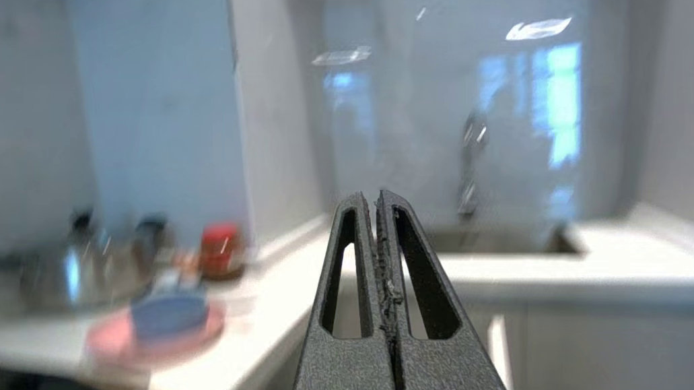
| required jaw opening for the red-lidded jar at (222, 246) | 9 cm |
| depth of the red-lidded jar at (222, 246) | 91 cm |
